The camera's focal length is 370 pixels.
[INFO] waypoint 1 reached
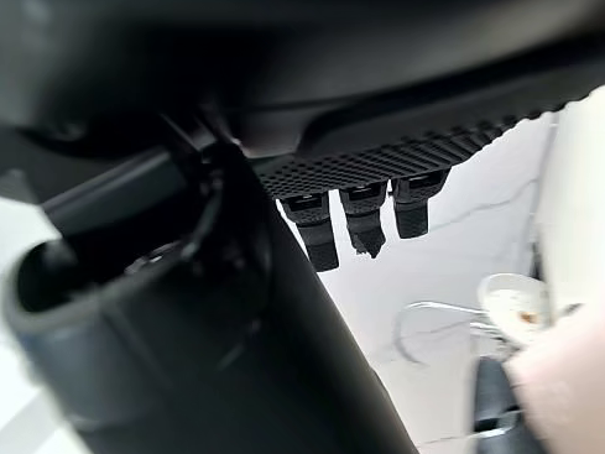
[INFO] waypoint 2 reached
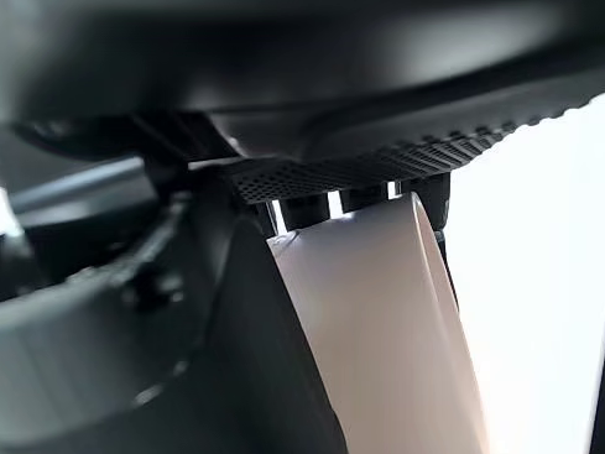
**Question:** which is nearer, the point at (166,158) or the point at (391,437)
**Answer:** the point at (166,158)

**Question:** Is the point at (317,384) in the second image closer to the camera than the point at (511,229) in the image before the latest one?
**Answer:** yep

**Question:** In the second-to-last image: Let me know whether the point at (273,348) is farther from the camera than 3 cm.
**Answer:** yep

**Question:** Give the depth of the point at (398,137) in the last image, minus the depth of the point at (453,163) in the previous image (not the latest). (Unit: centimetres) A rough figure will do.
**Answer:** -3 cm

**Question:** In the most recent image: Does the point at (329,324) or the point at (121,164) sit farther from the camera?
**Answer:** the point at (329,324)

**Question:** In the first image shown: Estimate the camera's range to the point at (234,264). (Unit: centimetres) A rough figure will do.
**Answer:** 6 cm

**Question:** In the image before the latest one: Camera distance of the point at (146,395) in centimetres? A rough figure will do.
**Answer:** 6 cm

